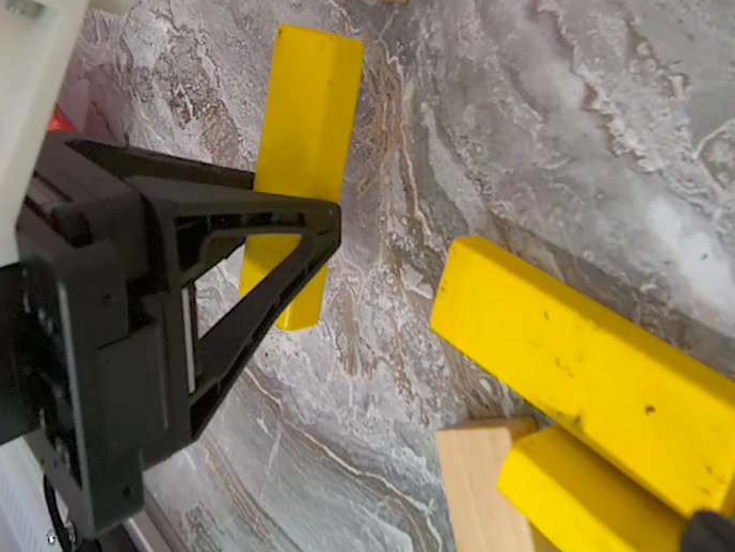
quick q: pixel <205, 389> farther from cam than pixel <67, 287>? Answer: Yes.
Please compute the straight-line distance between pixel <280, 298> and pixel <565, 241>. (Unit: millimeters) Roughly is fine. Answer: 87 mm.
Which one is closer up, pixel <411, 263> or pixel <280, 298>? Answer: Pixel <280, 298>.
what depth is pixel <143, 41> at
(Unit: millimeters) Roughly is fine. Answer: 394 mm.
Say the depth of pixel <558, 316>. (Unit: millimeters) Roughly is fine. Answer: 204 mm.
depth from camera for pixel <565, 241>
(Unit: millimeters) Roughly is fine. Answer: 217 mm.
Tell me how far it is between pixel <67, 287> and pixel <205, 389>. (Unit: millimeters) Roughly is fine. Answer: 62 mm.
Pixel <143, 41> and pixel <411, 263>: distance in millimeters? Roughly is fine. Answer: 231 mm.
